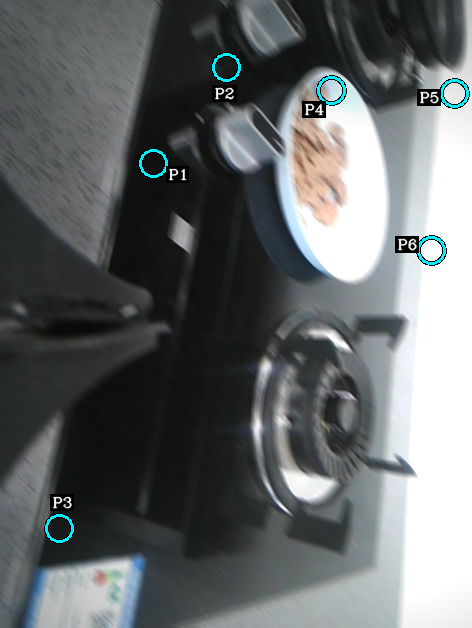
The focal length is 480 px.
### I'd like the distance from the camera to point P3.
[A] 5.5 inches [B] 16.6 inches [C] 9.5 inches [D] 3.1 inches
[C] 9.5 inches

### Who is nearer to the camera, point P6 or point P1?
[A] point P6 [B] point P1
[B] point P1

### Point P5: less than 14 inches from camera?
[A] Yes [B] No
[B] No

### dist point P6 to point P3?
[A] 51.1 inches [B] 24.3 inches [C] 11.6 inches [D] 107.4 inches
[B] 24.3 inches

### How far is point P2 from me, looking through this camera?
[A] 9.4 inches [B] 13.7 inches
[B] 13.7 inches

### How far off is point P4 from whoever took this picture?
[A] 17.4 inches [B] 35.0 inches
[A] 17.4 inches

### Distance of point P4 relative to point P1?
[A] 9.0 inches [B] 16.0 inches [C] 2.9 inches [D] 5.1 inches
[A] 9.0 inches

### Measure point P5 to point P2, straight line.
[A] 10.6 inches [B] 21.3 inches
[B] 21.3 inches

